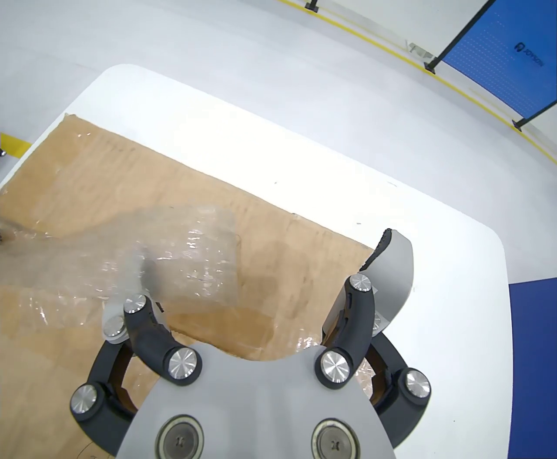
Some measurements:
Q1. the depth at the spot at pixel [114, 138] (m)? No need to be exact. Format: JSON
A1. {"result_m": 0.17}

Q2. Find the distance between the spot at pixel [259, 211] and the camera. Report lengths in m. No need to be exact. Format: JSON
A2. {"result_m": 0.18}

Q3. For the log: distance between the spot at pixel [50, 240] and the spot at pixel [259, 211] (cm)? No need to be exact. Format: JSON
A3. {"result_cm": 15}

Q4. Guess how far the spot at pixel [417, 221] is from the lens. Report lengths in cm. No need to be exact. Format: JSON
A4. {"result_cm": 44}

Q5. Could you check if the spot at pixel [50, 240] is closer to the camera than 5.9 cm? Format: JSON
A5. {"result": false}

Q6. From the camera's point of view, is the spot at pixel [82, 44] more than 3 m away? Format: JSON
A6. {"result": false}

